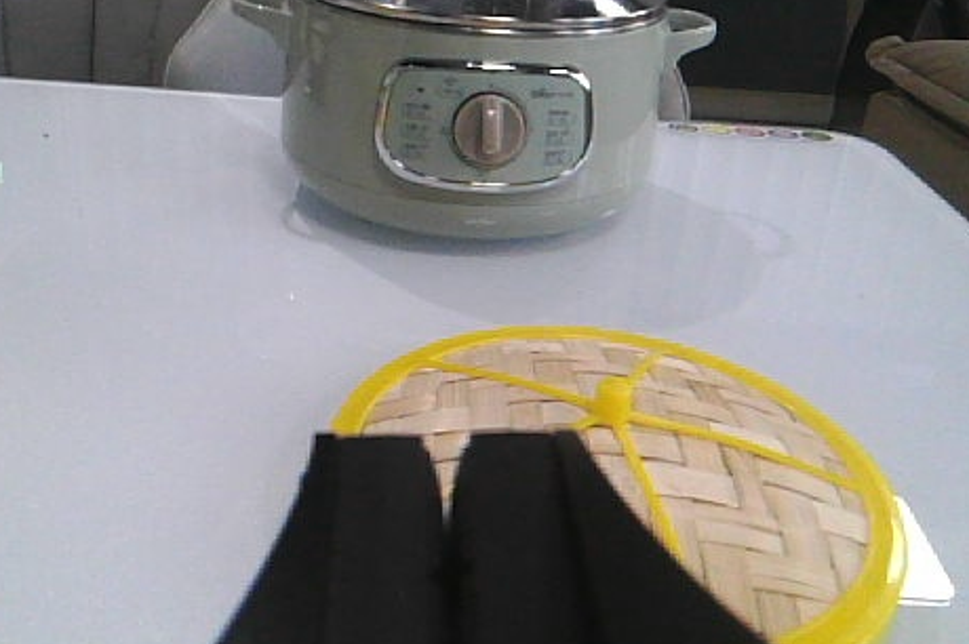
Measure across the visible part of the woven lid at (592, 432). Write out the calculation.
True size ≈ 20.8 cm
Edges: (420, 351), (900, 578)
Apparent size = √((900 - 420)² + (578 - 351)²) = 531 px
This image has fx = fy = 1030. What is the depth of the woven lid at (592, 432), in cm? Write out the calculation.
Distance from the camera = focal length × true size / apparent size = 1030 × 20.8 / 531 = 40.3 cm
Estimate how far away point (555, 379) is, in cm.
43.0
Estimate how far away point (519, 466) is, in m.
0.111
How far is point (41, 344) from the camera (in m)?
0.494
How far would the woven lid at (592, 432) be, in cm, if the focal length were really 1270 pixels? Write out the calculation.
Distance from the camera = focal length × true size / apparent size = 1270 × 20.8 / 531 = 49.7 cm
